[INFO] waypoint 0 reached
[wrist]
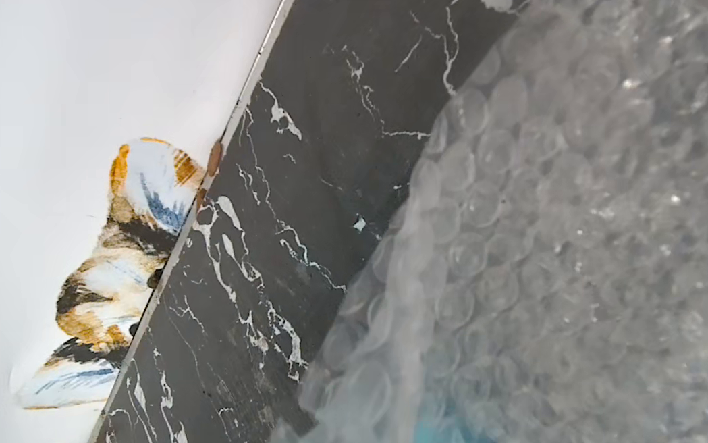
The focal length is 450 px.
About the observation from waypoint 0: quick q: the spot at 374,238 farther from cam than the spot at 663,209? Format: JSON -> {"result": true}
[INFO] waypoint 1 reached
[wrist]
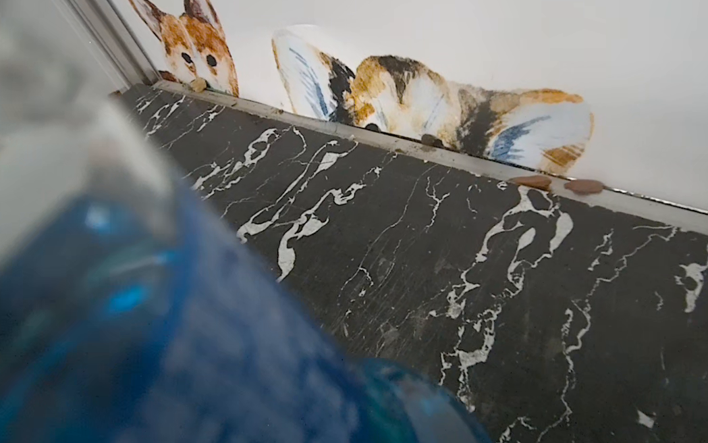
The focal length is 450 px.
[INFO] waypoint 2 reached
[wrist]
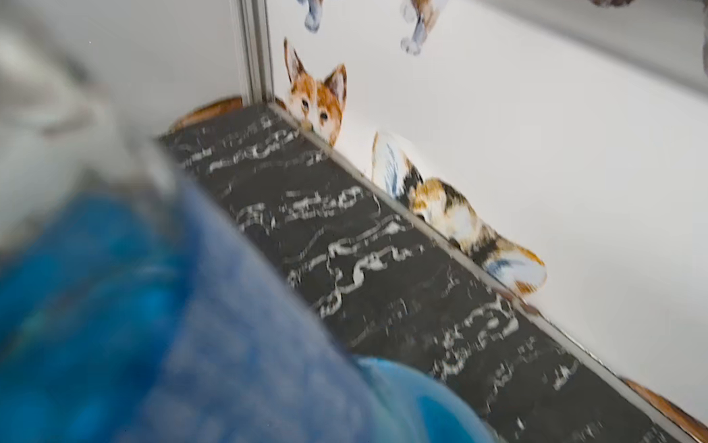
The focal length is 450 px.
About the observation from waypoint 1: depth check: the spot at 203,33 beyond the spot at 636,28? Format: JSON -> {"result": true}
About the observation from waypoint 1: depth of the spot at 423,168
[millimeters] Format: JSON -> {"result_mm": 320}
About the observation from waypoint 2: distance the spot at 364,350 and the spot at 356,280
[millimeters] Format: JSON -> {"result_mm": 83}
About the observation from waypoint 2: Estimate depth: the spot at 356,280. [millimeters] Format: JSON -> {"result_mm": 496}
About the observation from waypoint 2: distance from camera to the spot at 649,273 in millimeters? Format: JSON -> {"result_mm": 393}
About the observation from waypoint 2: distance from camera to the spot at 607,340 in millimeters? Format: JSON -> {"result_mm": 443}
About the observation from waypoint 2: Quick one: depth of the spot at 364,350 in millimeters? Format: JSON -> {"result_mm": 433}
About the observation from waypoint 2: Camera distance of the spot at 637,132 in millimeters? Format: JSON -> {"result_mm": 366}
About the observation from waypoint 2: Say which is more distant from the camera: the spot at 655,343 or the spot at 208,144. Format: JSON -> {"result": "spot at 208,144"}
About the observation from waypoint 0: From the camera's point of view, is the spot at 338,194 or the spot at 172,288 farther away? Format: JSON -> {"result": "spot at 172,288"}
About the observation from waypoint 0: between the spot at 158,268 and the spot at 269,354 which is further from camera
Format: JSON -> {"result": "spot at 158,268"}
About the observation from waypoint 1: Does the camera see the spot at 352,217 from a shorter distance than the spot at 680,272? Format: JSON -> {"result": false}
